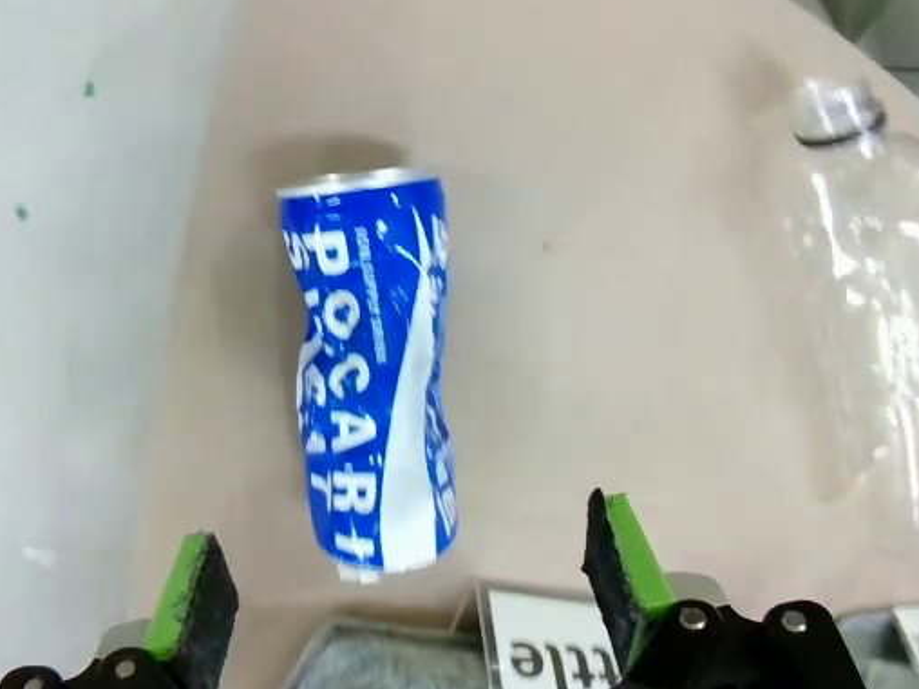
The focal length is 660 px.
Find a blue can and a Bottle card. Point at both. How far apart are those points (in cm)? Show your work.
Blue can: at (369, 375), depth ≈ 19.7 cm
Bottle card: at (536, 642), depth ≈ 26.7 cm
Difference across the image ≈ 14.2 cm
Depth difference = 26.7 − 19.7 = 7.0 cm
Total distance = √(difference across the image² + depth difference²) = √(14.2² + 7.0²) = 15.8 cm
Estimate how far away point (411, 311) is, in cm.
19.0
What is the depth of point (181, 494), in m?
0.255
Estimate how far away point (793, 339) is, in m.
0.268
